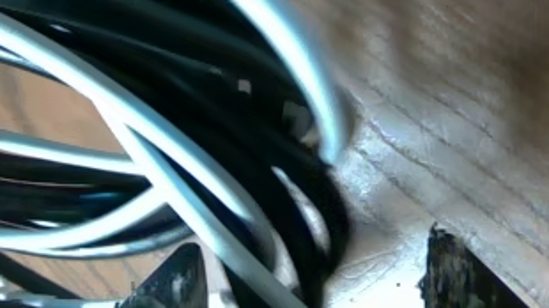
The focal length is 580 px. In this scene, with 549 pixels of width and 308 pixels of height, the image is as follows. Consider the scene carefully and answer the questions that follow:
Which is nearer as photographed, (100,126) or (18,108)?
(100,126)

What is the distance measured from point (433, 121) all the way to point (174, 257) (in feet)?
0.294

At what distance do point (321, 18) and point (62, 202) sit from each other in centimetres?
9.3

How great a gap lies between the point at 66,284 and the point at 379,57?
0.517 ft

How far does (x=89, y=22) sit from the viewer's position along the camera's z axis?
7.4cm

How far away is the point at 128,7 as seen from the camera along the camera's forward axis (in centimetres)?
7.6

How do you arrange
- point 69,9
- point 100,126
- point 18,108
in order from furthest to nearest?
point 18,108 → point 100,126 → point 69,9

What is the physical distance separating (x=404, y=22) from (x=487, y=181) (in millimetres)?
48

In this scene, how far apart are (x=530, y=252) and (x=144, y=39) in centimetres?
11.5

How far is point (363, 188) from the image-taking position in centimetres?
16.7

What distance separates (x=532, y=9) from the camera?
0.137 metres

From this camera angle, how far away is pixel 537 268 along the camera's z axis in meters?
0.146

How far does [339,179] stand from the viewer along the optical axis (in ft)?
0.555

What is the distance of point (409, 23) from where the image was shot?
15.3 cm

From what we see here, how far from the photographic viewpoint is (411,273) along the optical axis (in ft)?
0.536

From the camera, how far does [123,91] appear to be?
0.080 meters

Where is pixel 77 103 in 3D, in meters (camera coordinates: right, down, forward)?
(-0.075, -0.020, 0.223)

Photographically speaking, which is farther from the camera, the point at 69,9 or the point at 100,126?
the point at 100,126

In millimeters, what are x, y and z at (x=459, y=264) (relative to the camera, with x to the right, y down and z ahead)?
(28, 16, 86)

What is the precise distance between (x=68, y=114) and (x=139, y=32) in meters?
0.161

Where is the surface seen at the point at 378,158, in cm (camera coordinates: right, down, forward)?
(3.0, 0.1, 16.4)

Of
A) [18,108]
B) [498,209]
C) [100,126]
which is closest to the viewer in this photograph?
[498,209]
